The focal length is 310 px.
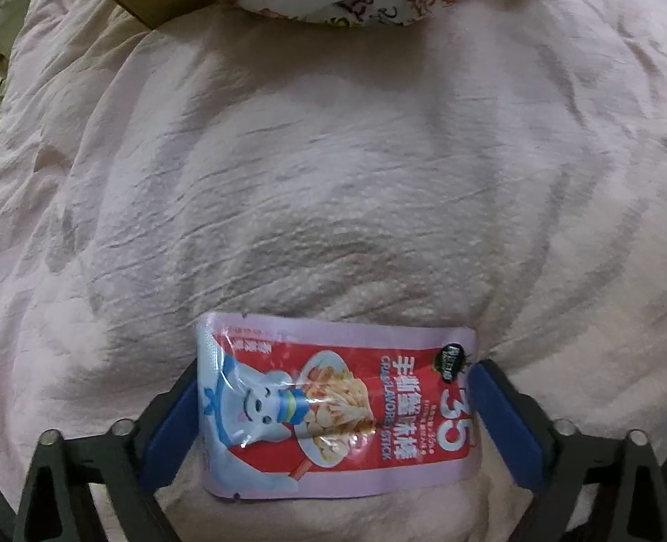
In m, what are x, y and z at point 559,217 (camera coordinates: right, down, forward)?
(0.078, -0.019, 0.084)

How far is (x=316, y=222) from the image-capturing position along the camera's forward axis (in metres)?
0.09

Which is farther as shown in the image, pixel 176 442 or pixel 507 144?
pixel 507 144

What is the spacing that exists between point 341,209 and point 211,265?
0.140 feet

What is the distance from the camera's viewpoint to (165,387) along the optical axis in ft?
0.28

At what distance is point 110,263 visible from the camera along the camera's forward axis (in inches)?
3.52

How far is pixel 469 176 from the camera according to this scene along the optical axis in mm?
88

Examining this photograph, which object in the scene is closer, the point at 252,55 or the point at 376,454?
the point at 376,454

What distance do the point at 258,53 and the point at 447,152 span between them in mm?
85

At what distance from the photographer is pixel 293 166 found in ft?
0.30

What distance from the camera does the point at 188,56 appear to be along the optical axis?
10.3 cm

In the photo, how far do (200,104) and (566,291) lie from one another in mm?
147

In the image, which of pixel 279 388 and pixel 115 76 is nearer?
pixel 279 388

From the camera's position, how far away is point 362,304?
0.285ft

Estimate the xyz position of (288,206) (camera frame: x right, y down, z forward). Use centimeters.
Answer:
(-1.3, -1.9, 8.9)

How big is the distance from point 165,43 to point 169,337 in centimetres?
13.9

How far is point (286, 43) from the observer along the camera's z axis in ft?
0.33

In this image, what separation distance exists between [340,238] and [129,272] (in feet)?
0.24

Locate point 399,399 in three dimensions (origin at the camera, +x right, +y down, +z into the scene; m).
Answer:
(0.018, 0.035, 0.076)

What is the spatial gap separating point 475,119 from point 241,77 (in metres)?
0.09

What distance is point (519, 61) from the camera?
0.10 meters
